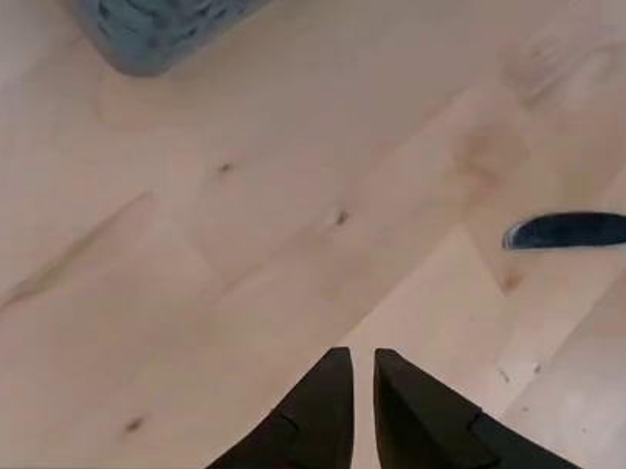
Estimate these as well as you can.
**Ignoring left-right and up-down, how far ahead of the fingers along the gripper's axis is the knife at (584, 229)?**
16.1 cm.

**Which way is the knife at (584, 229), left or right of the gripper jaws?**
Right.

